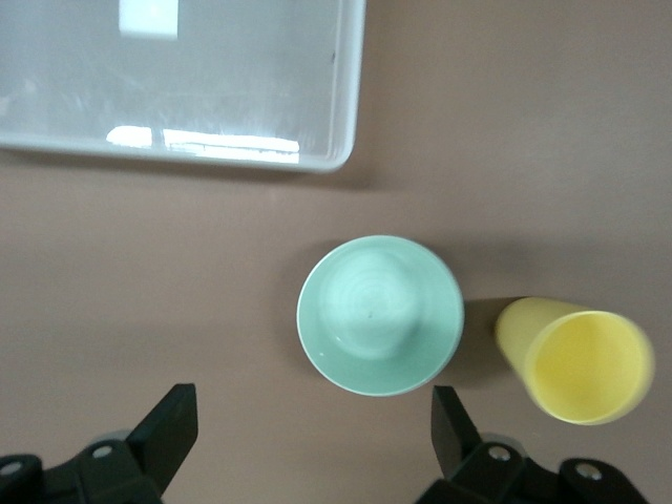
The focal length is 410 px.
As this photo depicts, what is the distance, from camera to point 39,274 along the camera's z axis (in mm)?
332

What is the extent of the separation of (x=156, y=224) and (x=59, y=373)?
15.6cm

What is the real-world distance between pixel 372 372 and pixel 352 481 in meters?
0.111

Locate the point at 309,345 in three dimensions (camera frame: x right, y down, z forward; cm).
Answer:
(-2.2, 6.7, 30.4)

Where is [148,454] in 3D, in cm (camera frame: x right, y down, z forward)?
(-5.5, 5.7, 11.6)

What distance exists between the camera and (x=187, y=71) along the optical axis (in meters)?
0.312

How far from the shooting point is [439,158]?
0.319 meters

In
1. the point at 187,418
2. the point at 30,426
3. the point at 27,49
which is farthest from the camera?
the point at 30,426

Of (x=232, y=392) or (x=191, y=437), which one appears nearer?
(x=191, y=437)

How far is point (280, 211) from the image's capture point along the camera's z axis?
12.78 inches

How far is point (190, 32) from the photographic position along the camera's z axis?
0.308m

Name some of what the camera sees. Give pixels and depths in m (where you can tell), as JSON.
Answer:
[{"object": "clear tub", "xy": [352, 95]}, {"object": "bowl", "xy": [378, 317], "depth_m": 0.336}, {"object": "cup", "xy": [572, 360], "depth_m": 0.309}]

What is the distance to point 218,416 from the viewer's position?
0.347 metres

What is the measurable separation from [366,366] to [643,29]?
0.333 metres

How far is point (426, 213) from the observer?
325mm

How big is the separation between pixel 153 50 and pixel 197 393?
277mm

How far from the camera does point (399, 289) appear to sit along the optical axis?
0.332 m

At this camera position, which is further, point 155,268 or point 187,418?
point 155,268
